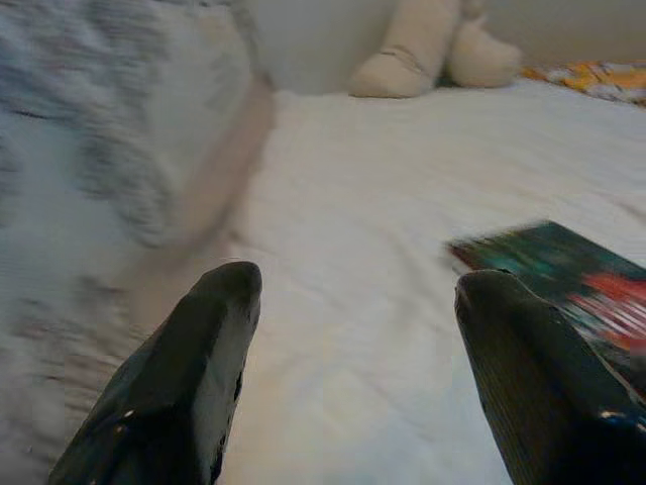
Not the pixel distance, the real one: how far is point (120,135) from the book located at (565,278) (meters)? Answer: 0.390 metres.
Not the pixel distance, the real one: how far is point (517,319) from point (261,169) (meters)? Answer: 0.586 metres.
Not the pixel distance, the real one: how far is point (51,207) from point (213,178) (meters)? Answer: 0.327 metres.
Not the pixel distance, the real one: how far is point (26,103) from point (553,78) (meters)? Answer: 1.133 metres.
